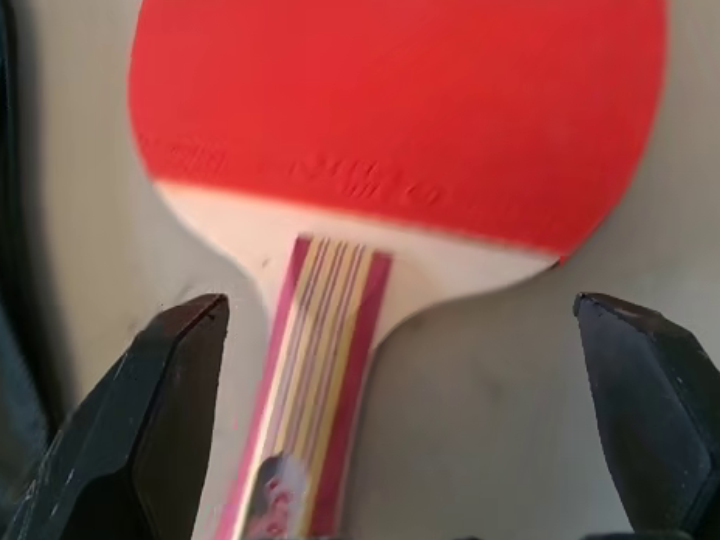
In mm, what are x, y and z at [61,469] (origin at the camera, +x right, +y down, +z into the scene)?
(-37, 25, 75)

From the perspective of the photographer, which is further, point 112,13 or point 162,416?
point 112,13

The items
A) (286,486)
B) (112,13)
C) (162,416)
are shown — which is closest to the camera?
(162,416)

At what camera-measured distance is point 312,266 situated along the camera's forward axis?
0.144 meters

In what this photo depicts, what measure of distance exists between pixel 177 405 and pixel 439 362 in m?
0.077

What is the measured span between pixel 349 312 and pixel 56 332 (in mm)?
85

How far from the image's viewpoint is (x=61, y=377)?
162mm

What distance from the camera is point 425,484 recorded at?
0.145m

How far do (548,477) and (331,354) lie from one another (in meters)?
0.059

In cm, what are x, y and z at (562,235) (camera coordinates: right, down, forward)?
(4.6, -0.8, 13.8)

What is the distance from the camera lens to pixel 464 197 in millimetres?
143

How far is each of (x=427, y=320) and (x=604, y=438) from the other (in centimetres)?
5.6

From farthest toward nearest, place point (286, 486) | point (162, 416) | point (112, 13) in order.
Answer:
point (112, 13)
point (286, 486)
point (162, 416)

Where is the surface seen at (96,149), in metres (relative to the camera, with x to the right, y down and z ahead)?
(-0.079, -0.036, 0.182)

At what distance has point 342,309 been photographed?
0.463 feet

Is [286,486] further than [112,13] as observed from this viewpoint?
No

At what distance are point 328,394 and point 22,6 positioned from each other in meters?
0.167

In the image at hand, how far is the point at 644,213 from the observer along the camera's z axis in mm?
157

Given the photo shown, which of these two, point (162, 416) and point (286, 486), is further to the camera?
point (286, 486)

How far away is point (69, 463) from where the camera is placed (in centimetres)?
7.6

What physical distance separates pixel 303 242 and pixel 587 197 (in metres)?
0.066

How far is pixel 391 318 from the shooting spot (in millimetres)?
143

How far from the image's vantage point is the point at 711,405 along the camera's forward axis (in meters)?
0.083
